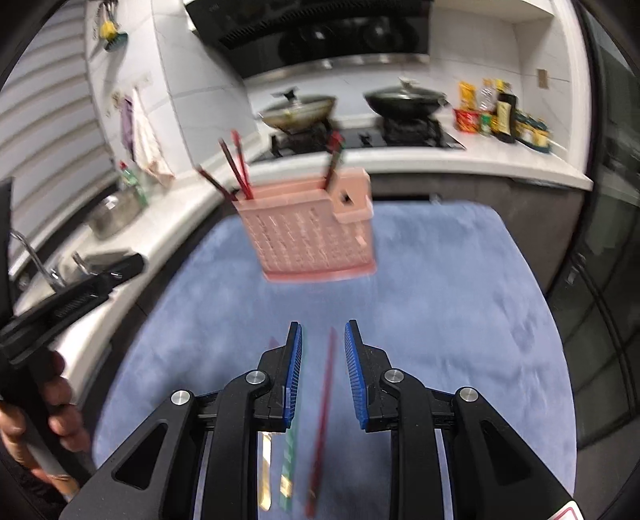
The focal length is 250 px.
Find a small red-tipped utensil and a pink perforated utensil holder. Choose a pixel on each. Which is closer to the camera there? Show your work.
Small red-tipped utensil: at (221, 188), depth ≈ 30.4 cm
Pink perforated utensil holder: at (307, 233), depth ≈ 33.8 cm
Comparison: 30.4 < 33.8
Closer to the camera: small red-tipped utensil
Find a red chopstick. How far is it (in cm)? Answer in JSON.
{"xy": [316, 473], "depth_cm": 18.7}
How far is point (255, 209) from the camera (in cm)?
31.7
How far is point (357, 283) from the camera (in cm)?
37.3
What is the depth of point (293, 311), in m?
0.36
